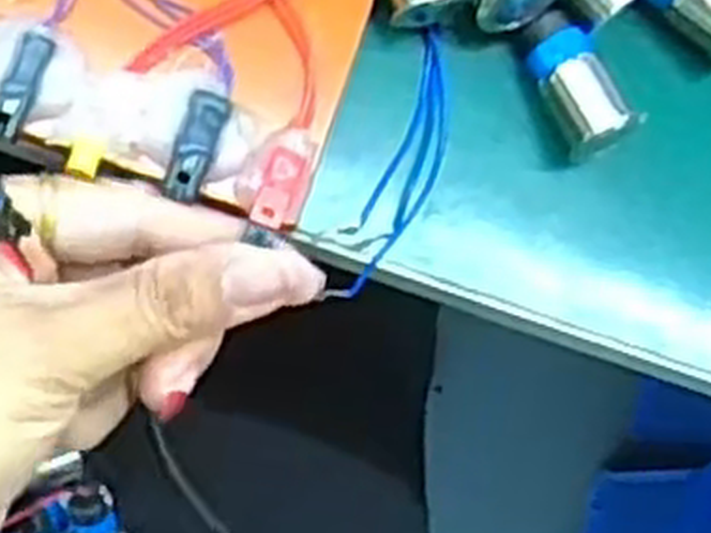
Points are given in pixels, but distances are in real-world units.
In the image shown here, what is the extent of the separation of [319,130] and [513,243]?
0.058 meters

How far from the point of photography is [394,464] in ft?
1.735

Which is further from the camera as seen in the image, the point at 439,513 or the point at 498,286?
the point at 439,513

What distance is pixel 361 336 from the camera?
524mm

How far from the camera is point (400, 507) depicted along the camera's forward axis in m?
0.527

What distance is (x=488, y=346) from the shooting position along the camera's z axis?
3.534ft

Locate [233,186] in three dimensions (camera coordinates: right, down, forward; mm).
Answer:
(-30, -19, 315)

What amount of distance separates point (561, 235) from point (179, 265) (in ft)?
0.328

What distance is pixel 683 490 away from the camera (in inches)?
35.94

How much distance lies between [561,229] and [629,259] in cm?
1.9

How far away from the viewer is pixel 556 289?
13.07 inches

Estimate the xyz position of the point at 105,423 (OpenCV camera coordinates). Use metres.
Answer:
(-0.064, 0.040, 0.329)

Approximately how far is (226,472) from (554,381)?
0.606 meters

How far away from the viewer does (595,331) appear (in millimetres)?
331

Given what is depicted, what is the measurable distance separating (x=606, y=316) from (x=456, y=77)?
0.072 meters

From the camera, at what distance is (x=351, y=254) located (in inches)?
12.94

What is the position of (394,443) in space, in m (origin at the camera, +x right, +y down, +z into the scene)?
(0.016, 0.072, 0.529)

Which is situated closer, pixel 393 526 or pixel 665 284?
pixel 665 284

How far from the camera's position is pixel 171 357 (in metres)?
0.310

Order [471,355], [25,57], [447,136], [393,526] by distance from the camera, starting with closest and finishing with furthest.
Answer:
[25,57] → [447,136] → [393,526] → [471,355]

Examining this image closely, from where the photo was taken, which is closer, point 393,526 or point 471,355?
point 393,526

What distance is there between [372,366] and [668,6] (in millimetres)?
228

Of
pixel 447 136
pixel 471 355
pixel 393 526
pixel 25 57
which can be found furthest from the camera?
pixel 471 355
